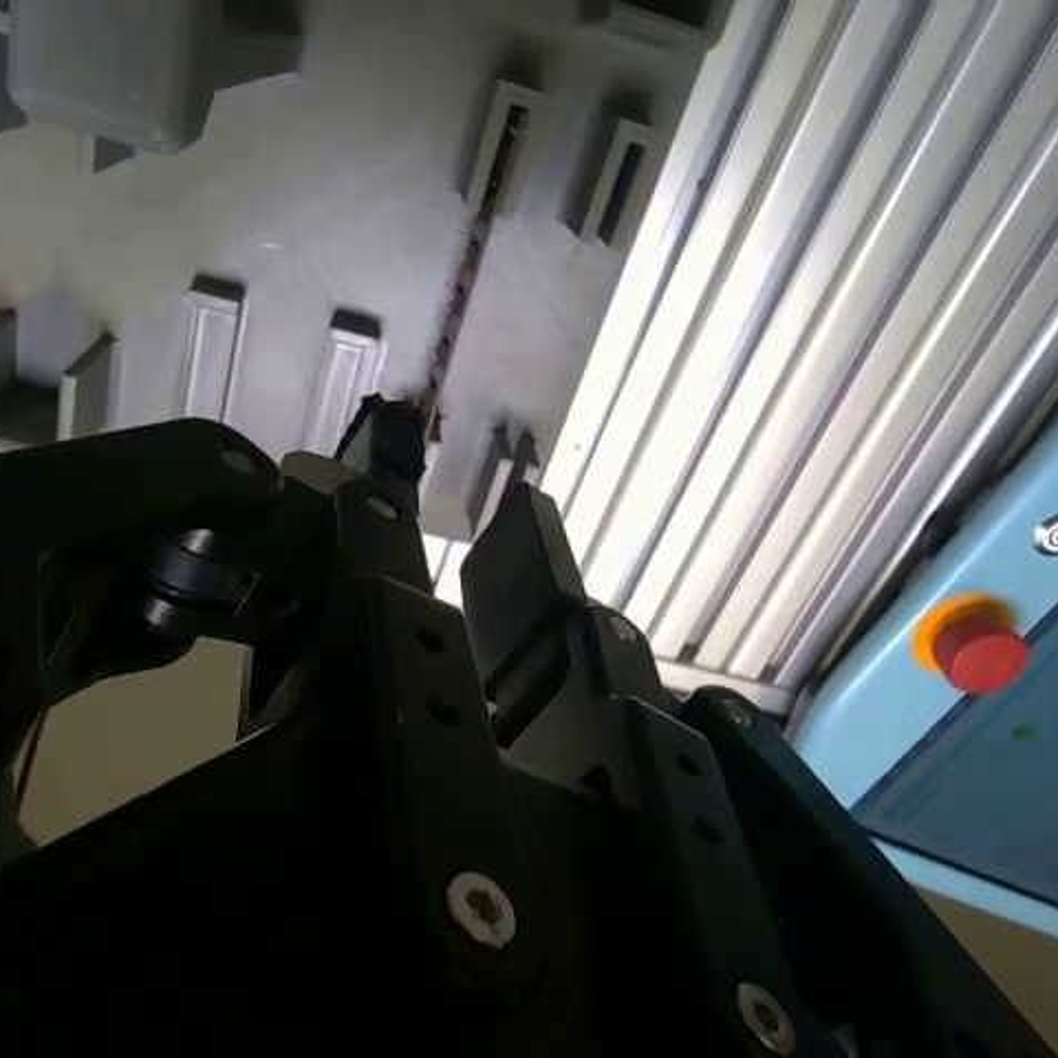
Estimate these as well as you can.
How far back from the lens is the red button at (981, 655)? Approx. 31.2 cm.
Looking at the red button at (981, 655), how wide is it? Approx. 3.0 cm.
